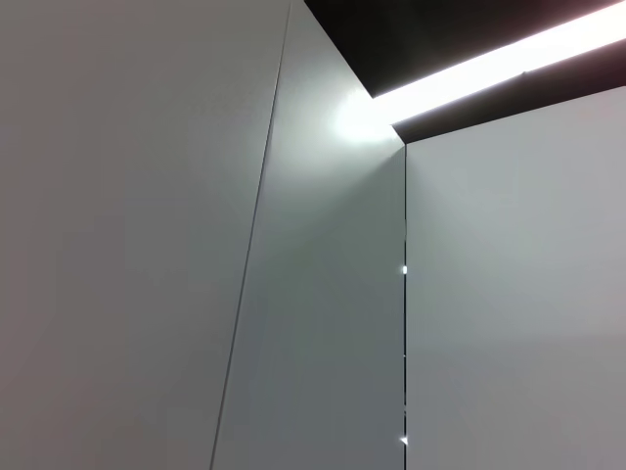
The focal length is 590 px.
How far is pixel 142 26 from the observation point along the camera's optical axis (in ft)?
1.825

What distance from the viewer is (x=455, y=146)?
1.100 meters

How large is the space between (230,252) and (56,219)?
0.200 m

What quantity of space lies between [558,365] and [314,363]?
345 millimetres

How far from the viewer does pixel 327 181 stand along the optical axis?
32.49 inches

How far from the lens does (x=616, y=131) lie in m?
0.925

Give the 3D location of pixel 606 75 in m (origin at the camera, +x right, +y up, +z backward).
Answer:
(1.295, 0.698, -2.595)

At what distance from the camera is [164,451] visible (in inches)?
19.03

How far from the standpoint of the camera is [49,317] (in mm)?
418

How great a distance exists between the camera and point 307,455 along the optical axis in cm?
65.4

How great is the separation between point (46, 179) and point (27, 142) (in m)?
0.029

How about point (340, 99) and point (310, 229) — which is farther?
point (340, 99)

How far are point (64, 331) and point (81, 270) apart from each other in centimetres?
4.7

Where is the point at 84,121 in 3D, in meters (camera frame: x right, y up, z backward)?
(-0.176, 0.092, -0.476)

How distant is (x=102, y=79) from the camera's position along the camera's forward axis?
0.501 meters

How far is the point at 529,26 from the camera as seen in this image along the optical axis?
8.106ft

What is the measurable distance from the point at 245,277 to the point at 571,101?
0.684 metres

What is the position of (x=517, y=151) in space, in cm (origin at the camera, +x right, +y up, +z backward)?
(35.6, 14.6, -101.1)

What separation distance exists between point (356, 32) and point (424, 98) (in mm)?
437

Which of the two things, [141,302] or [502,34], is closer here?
[141,302]

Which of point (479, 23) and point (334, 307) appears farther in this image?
point (479, 23)

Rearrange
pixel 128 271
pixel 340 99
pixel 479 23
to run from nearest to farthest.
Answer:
pixel 128 271
pixel 340 99
pixel 479 23

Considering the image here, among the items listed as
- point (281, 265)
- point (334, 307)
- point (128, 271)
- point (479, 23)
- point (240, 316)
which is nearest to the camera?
point (128, 271)
